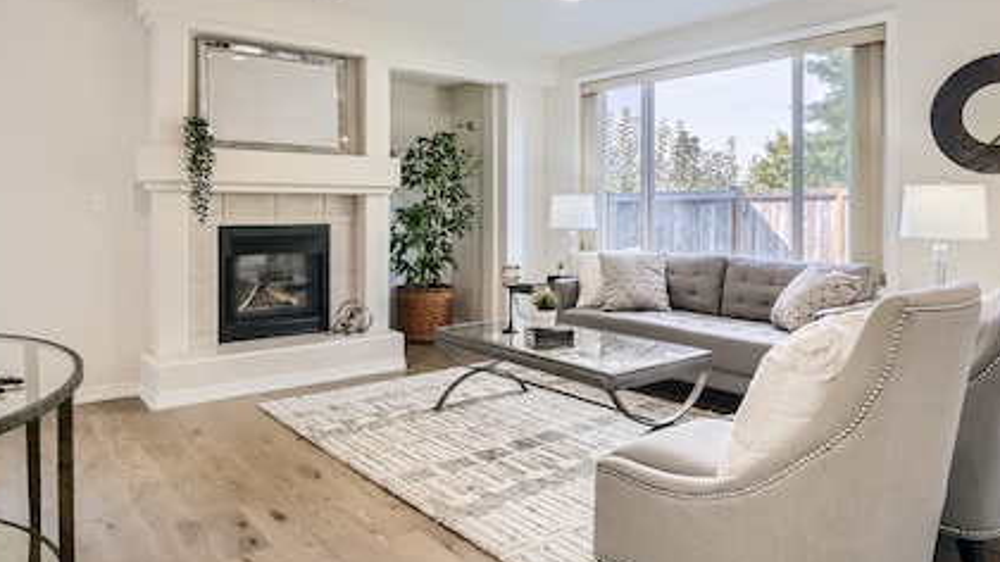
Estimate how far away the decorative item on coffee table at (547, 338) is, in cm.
357.4
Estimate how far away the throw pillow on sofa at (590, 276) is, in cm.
475.8
